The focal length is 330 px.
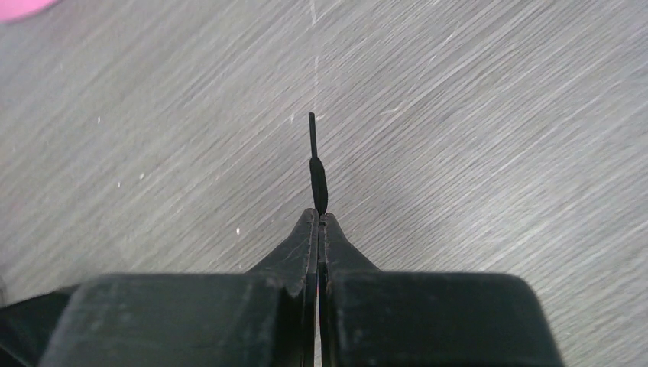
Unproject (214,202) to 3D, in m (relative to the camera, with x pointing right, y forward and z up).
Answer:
(-0.080, 0.236, -0.013)

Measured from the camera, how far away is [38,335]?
0.20m

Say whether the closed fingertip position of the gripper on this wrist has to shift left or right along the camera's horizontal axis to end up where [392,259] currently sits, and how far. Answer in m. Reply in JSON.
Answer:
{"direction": "right", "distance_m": 0.045}

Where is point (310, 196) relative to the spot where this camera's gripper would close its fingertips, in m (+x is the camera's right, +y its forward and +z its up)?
(-0.007, 0.072, 0.009)

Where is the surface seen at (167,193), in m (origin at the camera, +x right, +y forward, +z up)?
(-0.118, 0.246, -0.006)

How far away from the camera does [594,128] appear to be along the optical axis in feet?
0.61

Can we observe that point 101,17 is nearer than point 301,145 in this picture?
No

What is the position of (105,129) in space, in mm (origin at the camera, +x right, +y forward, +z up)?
(-177, 263, 44)

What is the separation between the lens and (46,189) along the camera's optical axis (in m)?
0.27

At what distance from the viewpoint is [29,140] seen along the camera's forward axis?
28.0 centimetres

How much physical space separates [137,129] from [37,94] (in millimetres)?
111

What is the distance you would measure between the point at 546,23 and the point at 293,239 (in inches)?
8.06

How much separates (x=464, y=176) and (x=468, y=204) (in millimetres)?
17

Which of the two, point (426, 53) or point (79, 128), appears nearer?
point (426, 53)

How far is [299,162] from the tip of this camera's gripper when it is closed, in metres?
0.08

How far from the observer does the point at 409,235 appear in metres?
0.20

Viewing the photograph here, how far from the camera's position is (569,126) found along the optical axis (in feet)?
0.62

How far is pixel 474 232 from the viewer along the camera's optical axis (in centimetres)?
19.7

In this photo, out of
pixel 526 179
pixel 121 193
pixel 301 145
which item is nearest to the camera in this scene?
pixel 526 179

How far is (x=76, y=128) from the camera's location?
0.27 meters

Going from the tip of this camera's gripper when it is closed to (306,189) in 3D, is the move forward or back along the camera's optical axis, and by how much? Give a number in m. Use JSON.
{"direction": "forward", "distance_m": 0.073}

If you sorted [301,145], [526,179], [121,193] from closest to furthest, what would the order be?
[526,179] → [301,145] → [121,193]

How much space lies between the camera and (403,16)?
0.22 m

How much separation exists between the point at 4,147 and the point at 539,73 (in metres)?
0.42

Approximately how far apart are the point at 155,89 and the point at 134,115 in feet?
0.09

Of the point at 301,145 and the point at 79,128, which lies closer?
the point at 301,145

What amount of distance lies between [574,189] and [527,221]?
0.03 meters
